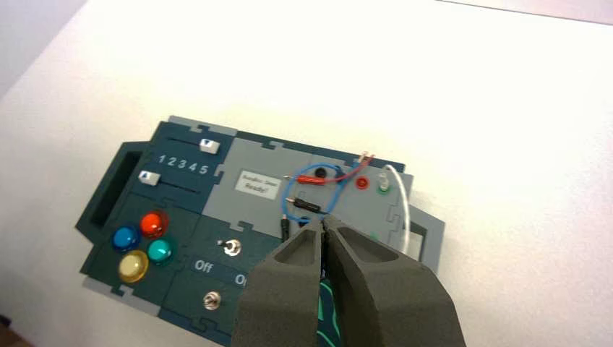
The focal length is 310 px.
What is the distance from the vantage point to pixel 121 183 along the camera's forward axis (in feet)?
1.242

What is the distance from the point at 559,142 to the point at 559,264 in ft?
0.513

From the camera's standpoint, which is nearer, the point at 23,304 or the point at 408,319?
the point at 408,319

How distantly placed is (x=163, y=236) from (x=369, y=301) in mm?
314

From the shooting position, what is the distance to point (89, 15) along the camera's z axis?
65.4 cm

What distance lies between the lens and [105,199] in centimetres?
36.8

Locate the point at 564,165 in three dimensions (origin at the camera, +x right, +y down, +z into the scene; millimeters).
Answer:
(323, -11, 375)

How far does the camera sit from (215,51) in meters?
0.549

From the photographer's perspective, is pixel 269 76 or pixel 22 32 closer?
pixel 269 76

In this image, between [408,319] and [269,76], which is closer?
[408,319]

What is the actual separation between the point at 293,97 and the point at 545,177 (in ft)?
1.158

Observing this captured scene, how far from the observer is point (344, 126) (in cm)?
44.8

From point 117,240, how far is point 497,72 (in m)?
0.540

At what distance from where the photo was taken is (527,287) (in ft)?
1.098

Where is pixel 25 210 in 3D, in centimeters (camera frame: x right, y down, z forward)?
(-44.4, 5.6, 48.9)

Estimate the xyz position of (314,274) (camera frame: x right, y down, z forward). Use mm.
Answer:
(3, 26, 81)

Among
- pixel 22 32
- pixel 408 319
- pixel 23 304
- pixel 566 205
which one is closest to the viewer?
pixel 408 319

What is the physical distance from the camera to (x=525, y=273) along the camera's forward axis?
0.340 meters

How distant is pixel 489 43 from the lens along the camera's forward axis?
45.9 cm

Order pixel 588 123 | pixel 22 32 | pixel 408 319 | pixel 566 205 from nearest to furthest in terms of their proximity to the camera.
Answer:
pixel 408 319 → pixel 566 205 → pixel 588 123 → pixel 22 32

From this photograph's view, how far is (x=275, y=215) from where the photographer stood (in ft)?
1.065

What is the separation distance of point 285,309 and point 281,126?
41.1 centimetres

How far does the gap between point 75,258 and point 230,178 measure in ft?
0.945
